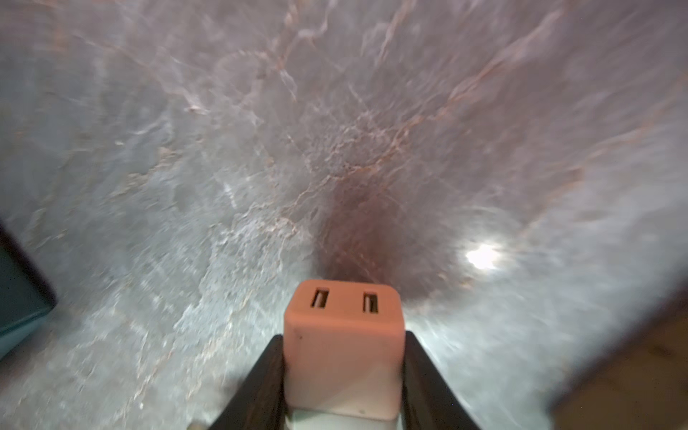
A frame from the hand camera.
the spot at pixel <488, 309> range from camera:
10.5 cm
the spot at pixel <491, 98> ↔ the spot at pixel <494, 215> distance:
4.2 cm
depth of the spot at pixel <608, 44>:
8.0 cm
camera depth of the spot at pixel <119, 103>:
11.7 cm
